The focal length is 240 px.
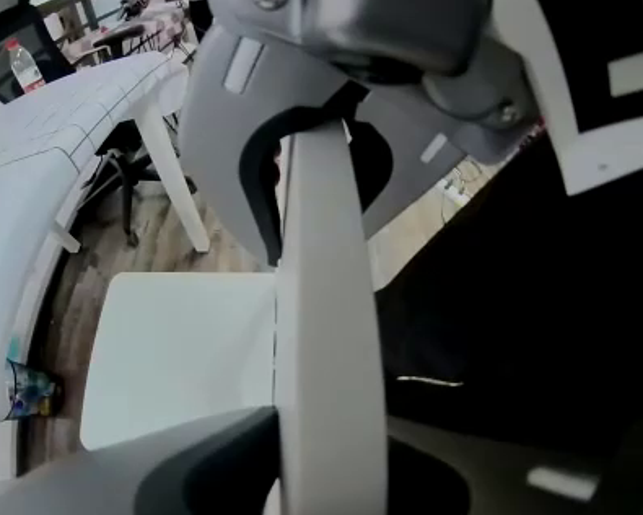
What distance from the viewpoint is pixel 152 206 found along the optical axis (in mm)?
1040

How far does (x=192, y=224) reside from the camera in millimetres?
823

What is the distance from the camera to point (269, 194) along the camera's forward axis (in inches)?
3.71

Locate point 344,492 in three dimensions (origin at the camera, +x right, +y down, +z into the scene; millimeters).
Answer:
(7, 51, 40)

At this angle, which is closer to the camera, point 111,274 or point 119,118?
point 119,118

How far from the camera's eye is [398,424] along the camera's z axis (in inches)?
3.07

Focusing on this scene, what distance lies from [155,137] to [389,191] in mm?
672

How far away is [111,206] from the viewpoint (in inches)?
39.55

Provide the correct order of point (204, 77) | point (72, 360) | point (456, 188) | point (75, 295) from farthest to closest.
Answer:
point (456, 188) → point (75, 295) → point (72, 360) → point (204, 77)

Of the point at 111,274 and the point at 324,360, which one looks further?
the point at 111,274

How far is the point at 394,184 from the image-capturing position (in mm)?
96

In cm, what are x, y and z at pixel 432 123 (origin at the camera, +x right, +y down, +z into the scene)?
(3.6, -4.3, 7.2)

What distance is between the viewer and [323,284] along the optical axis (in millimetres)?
67

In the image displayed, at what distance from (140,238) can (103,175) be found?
1.804ft

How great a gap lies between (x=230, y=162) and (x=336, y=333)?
0.203 ft

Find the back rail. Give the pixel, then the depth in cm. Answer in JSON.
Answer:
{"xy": [326, 274], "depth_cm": 6.8}

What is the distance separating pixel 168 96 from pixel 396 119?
677 millimetres

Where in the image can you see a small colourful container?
(26,393)

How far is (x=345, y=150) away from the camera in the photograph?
0.089m
